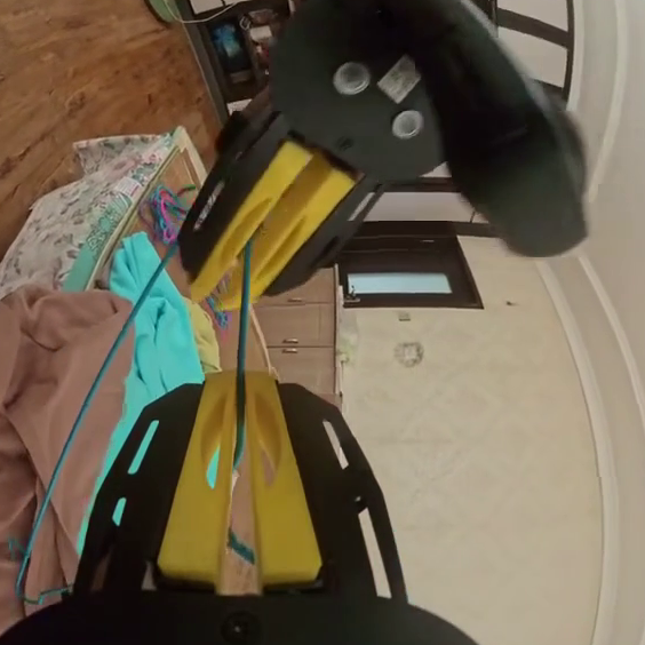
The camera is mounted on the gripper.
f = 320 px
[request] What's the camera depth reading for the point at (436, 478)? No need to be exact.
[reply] 2.1 m
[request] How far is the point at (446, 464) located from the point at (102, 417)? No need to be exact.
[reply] 2.4 m
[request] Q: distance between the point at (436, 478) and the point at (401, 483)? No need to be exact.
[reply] 0.3 m
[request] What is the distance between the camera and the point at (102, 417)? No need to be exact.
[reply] 0.4 m
